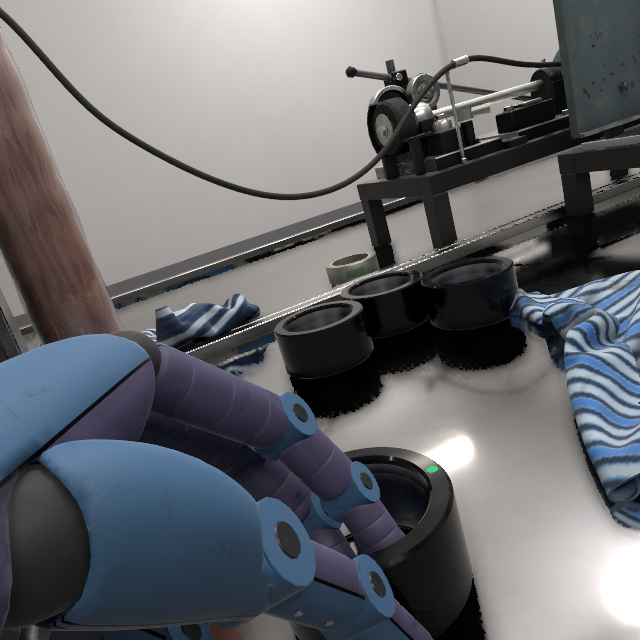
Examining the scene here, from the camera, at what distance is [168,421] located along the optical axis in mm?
157

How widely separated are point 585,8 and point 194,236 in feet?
9.805

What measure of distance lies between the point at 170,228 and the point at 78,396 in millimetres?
3363

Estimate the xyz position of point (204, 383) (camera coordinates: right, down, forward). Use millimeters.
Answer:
(-30, 16, 144)

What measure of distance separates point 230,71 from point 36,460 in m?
3.563

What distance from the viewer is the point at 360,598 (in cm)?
13.9

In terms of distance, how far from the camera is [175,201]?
10.798ft

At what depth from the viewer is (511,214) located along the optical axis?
73.1 cm

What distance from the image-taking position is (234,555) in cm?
10.0

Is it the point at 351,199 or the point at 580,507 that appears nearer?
the point at 580,507

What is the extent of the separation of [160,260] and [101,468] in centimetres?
337.8

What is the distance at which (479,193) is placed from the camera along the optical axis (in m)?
0.968

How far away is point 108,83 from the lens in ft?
10.013

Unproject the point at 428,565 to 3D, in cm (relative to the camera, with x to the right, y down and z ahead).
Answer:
(3.2, 7.3, 16.5)

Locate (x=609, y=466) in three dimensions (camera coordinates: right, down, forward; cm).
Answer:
(10.7, 5.4, 20.7)

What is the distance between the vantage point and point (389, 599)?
14.9 centimetres

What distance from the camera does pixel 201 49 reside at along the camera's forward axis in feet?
10.516

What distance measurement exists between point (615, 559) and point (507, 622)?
0.043m

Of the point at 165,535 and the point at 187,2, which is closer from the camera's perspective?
the point at 165,535

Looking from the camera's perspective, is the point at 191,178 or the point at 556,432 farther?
the point at 191,178

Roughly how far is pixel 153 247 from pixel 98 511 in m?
3.375

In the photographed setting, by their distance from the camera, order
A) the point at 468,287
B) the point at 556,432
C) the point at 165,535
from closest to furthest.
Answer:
the point at 165,535, the point at 556,432, the point at 468,287

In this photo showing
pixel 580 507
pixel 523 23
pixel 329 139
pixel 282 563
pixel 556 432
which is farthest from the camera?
pixel 329 139
